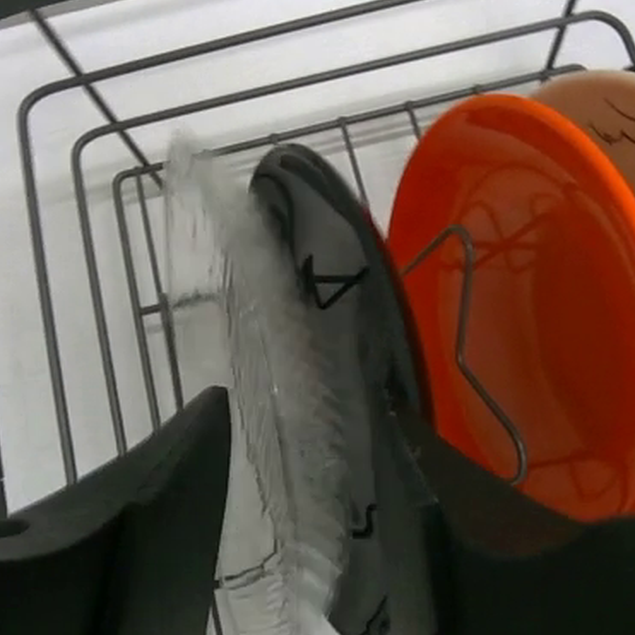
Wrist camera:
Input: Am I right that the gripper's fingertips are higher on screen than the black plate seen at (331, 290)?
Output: no
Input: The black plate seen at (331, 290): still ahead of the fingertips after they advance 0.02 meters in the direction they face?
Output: yes
